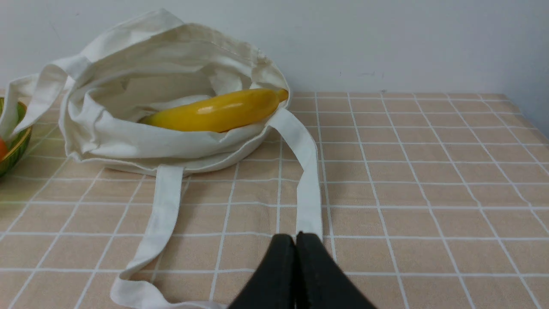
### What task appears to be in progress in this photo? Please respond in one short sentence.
The task appears to involve putting a yellow, elongated item into a white bag or taking it out.

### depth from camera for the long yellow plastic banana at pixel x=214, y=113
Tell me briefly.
Approximately 40.5 cm.

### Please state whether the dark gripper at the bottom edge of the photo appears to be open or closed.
Closed, or very nearly so

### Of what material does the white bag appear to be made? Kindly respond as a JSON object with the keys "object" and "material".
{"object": "white bag", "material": "cloth"}

